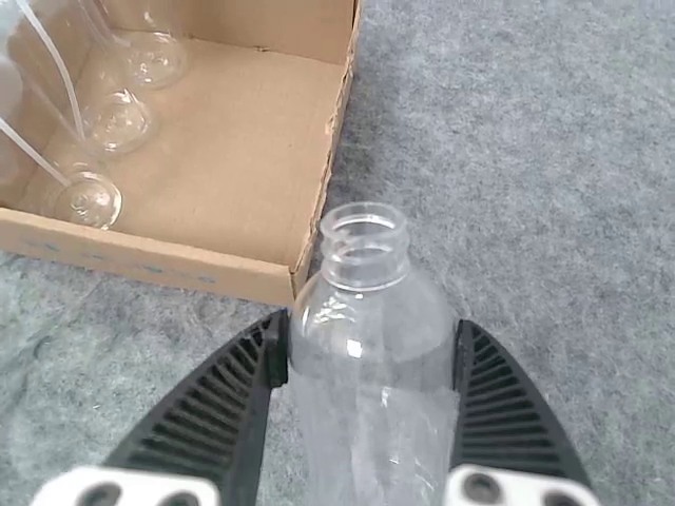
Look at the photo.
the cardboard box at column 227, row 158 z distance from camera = 28 cm
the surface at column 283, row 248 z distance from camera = 26 cm
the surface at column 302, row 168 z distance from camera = 28 cm
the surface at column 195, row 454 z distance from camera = 8 cm
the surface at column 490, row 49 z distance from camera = 33 cm
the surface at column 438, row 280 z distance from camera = 26 cm
